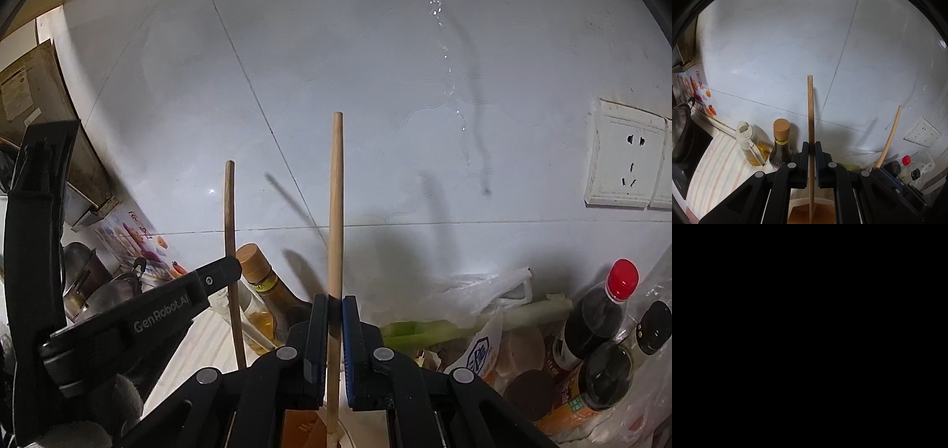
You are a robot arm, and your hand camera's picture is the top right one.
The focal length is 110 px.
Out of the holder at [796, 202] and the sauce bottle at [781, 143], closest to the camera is the holder.
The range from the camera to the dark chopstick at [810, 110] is 13.0 centimetres.
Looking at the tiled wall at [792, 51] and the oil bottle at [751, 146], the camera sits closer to the tiled wall.
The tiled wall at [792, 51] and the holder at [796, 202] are 24.6 centimetres apart.
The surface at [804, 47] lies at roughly 13.6 centimetres from the camera.
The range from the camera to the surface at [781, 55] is 14.9 centimetres.
